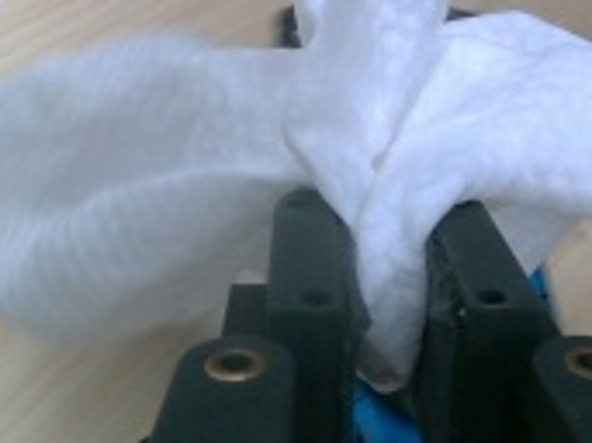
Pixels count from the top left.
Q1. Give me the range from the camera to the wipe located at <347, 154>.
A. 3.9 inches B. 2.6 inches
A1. A

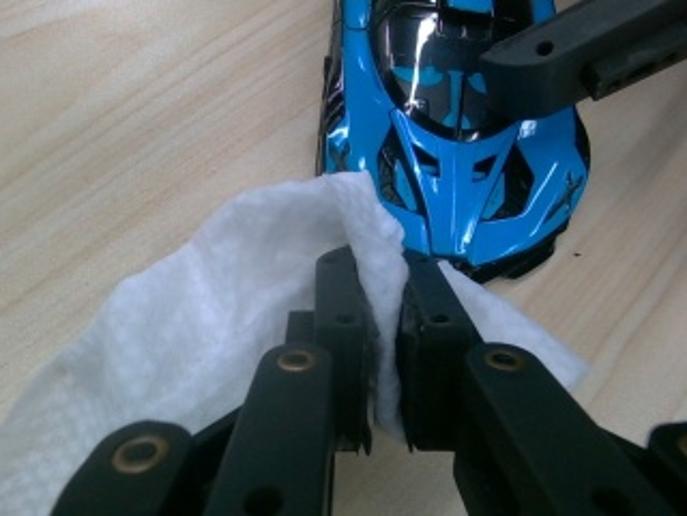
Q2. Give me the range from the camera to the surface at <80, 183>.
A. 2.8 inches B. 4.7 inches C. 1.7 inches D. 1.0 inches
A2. B

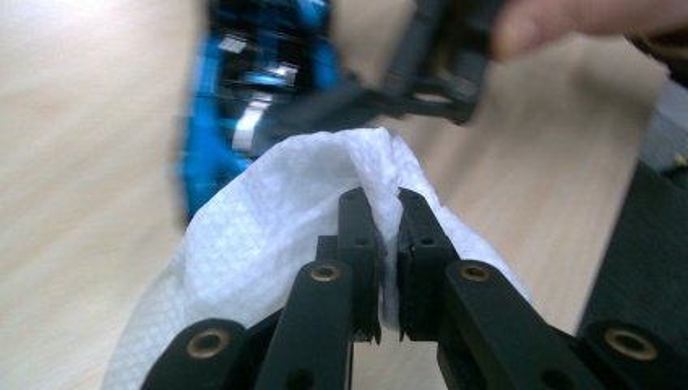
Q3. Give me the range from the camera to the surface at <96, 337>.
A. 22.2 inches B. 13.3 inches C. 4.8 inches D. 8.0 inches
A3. C

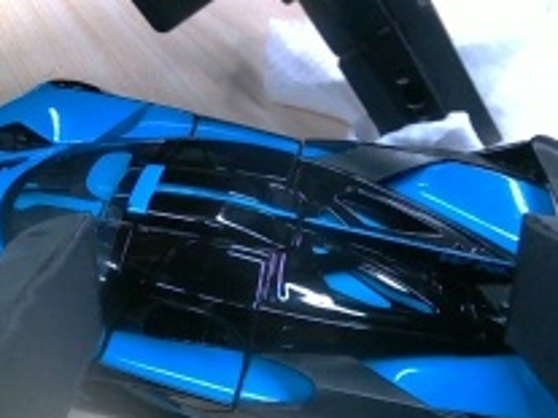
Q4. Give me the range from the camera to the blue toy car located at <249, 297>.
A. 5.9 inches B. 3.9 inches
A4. B

